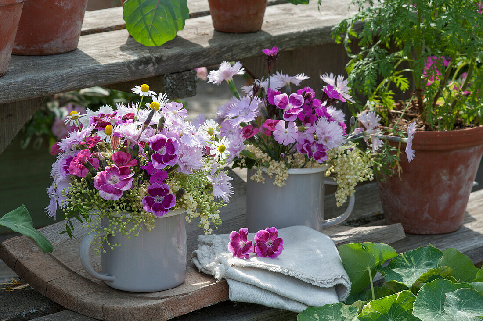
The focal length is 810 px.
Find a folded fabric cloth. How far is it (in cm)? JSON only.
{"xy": [280, 273], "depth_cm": 81.6}
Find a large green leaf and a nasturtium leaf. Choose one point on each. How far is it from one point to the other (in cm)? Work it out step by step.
Large green leaf: pixel (390, 308), depth ≈ 76.5 cm
Nasturtium leaf: pixel (329, 313), depth ≈ 77.0 cm
Gap across the image ≈ 5.7 cm
Depth gap = 77.0 - 76.5 = 0.5 cm
Distance = √(gap across the image² + depth gap²) = √(5.7² + 0.5²) = 5.7 cm
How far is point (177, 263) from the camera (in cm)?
81.0
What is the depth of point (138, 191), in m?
0.767
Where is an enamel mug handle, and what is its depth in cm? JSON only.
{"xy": [347, 211], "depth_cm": 95.9}
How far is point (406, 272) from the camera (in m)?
0.830
